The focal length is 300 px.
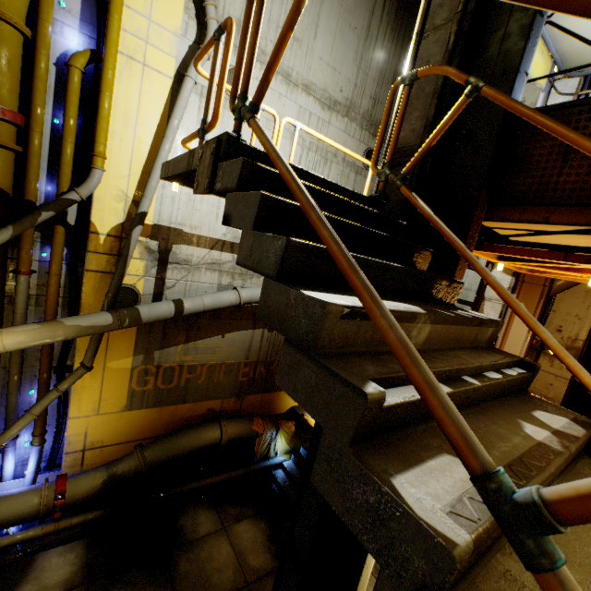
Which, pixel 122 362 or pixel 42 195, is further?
pixel 122 362

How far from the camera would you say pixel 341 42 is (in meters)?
9.55

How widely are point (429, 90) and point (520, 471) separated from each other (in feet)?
12.9

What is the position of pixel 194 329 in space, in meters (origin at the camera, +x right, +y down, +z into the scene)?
(-3.15, 1.05, 9.20)

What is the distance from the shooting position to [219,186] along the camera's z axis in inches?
92.2

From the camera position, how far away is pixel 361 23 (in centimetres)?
979

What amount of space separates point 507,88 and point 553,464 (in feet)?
11.8

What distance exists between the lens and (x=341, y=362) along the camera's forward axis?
50.4 inches

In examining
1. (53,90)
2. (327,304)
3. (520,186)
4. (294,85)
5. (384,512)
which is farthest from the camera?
(294,85)

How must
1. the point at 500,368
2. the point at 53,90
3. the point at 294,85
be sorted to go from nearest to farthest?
the point at 500,368 < the point at 53,90 < the point at 294,85

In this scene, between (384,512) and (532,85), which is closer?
(384,512)

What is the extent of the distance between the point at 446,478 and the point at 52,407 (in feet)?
33.4

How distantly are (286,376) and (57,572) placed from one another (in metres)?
8.76

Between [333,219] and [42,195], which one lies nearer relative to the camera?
[333,219]

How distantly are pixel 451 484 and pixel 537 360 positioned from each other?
349 inches

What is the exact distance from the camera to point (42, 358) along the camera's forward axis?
285 inches

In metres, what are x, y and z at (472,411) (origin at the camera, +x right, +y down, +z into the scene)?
(1.00, 0.66, 1.67)

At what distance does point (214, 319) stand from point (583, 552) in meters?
9.13

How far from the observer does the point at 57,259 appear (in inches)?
272

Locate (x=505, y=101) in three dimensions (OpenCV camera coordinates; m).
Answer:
(1.73, -1.60, 2.43)

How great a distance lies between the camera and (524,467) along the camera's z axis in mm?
1233

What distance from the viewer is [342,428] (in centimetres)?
111

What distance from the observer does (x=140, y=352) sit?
8.46 meters
